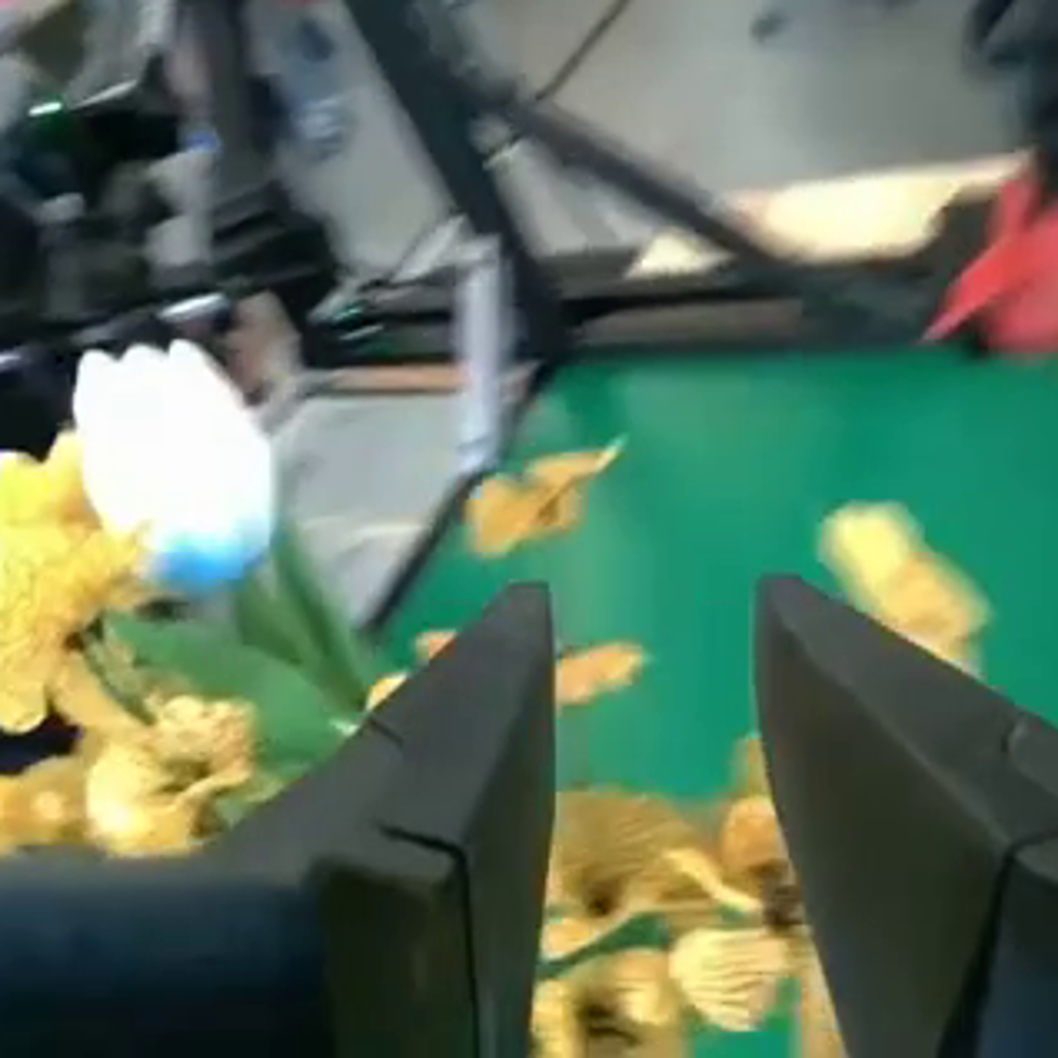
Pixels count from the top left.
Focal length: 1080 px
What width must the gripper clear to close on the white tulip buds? about 3.5 cm
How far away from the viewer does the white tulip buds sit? about 19.9 cm
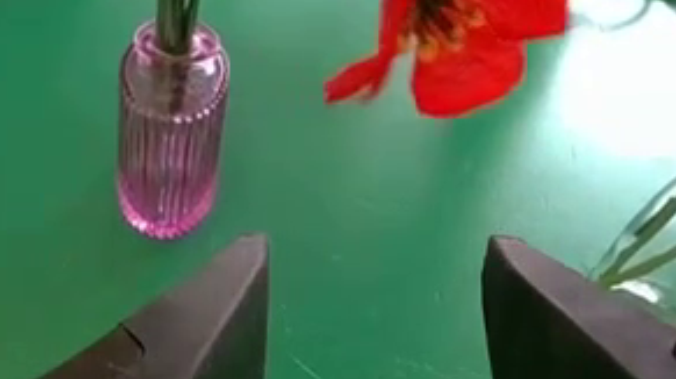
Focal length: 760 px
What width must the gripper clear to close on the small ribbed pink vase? about 4.1 cm
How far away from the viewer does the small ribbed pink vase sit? about 29.4 cm
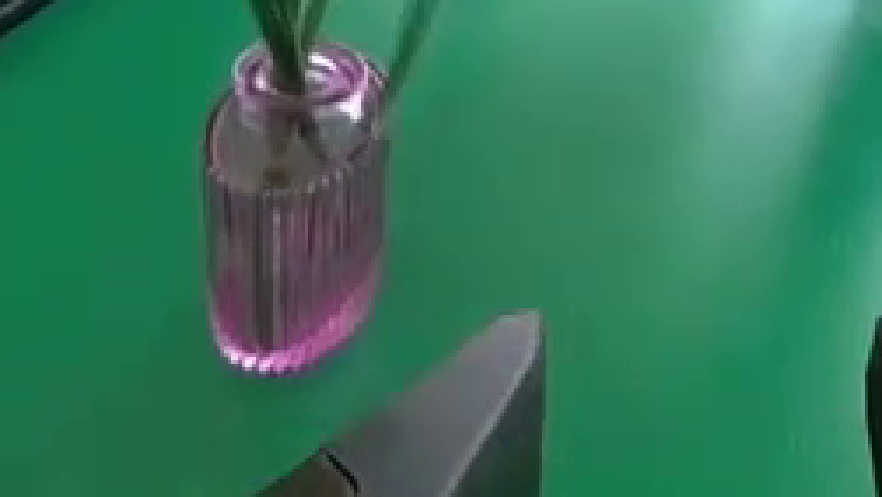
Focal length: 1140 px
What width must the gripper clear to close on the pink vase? about 4.6 cm
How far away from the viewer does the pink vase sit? about 28.9 cm
